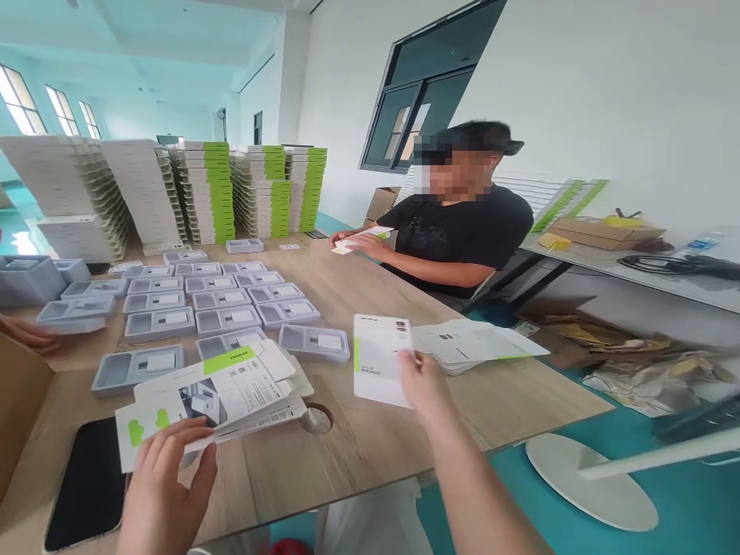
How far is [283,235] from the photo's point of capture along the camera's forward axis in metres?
1.078

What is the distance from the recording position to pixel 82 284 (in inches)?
17.33

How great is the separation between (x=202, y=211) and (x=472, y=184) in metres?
0.888

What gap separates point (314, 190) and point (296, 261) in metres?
0.491

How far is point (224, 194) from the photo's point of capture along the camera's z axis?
2.578 feet

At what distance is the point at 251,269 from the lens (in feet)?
2.358

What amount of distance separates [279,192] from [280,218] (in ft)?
0.471

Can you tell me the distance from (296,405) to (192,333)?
28.1 cm

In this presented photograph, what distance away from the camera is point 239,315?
0.512 m

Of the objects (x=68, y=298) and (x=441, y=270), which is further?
(x=441, y=270)

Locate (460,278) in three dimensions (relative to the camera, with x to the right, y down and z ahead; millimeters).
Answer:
(241, 5, 898)

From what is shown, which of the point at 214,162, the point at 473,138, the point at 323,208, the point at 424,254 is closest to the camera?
the point at 214,162

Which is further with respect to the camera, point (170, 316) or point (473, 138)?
point (473, 138)

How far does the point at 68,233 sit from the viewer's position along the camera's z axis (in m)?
0.474

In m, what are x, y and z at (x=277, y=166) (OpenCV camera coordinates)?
(-0.348, -0.594, 0.931)

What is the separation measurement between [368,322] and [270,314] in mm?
222

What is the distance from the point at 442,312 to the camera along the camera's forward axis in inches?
31.49

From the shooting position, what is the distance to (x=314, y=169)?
1030 millimetres

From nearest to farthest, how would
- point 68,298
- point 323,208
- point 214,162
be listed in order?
point 68,298, point 214,162, point 323,208

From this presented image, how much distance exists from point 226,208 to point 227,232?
5.01 inches

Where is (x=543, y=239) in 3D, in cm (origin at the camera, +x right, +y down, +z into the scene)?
(84.1, -27.1, 178.8)

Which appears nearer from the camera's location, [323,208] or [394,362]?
[394,362]

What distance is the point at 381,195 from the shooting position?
2455 millimetres
